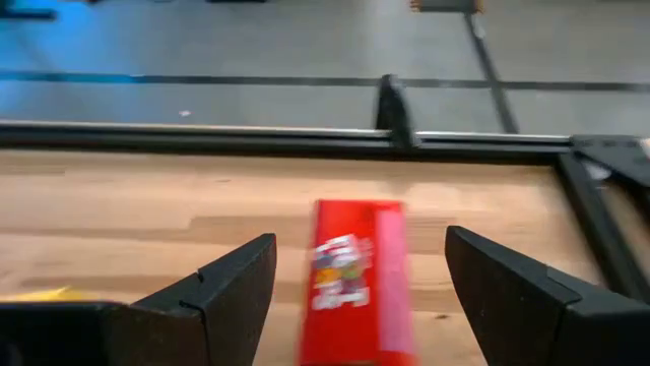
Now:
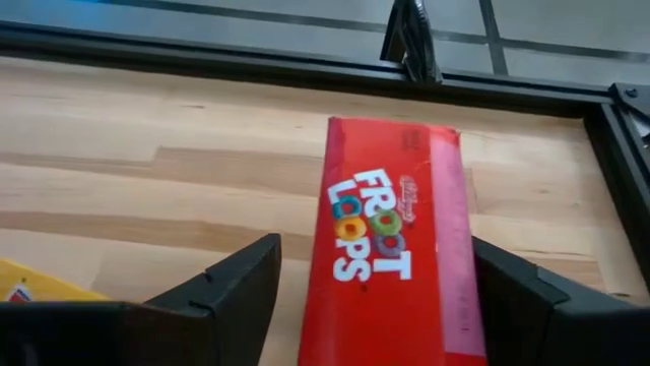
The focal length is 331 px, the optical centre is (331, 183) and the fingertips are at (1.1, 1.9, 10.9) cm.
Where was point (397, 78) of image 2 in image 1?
[383, 145]
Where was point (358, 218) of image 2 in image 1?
[332, 268]
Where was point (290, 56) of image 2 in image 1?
[293, 135]
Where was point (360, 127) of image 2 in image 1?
[334, 206]
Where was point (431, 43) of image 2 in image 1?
[409, 115]
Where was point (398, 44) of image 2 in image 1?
[383, 116]
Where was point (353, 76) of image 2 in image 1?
[346, 147]
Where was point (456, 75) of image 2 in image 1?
[433, 139]
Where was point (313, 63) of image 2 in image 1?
[312, 139]
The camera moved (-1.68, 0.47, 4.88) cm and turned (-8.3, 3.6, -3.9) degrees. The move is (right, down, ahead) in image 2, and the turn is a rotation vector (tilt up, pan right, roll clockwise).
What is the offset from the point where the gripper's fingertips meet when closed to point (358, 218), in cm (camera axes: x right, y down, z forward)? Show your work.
In image 1: (332, 268)
Lens distortion: small
With the camera's turn undone = (332, 268) rotated by (8.3, -3.6, 3.9) degrees = (307, 218)
Parallax in x = 307 − 358 = -51 px
Pixels from centre = 307 − 331 = -24 px
Depth = (focal length × move right − pixels from centre × move ahead) ÷ parallax = (331 × (-1.68) − (-24) × 4.88) ÷ (-51) = (-556.08 − (-117.12)) ÷ (-51) = -438.96 ÷ (-51) = 8.6 cm
Right of the camera = (x − centre x) × depth ÷ focal length = (358 − 331) × 8.6 ÷ 331 = 0.7 cm
Down from the camera = (y − centre y) × depth ÷ focal length = (218 − 183) × 8.6 ÷ 331 = 0.9 cm
From the fingertips = (right, down, depth) − fingertips = (0.7, 0.9, 8.6) − (1.1, 1.9, 10.9) = (-0.4, -1.0, -2.3) cm
If I closed now, would that point be between the fingertips? maybe
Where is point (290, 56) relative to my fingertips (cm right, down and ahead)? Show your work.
In image 1: (293, 135)
Lens distortion: small
With the camera's turn undone = (293, 135) rotated by (8.3, -3.6, 3.9) degrees = (275, 81)
Parallax in y = 81 − 56 = 25 px
Pixels from centre = 81 − 183 = -102 px
Depth = (focal length × move down − pixels from centre × move ahead) ÷ parallax = (331 × 0.47 − (-102) × 4.88) ÷ 25 = (155.57 − (-497.76)) ÷ 25 = 653.33 ÷ 25 = 26.1 cm
Right of the camera = (x − centre x) × depth ÷ focal length = (290 − 331) × 26.1 ÷ 331 = -3.2 cm
Down from the camera = (y − centre y) × depth ÷ focal length = (56 − 183) × 26.1 ÷ 331 = -10.0 cm
From the fingertips = (right, down, depth) − fingertips = (-3.2, -10.0, 26.1) − (1.1, 1.9, 10.9) = (-4.3, -11.9, 15.2) cm
If I closed now, would that point be between the fingertips? no
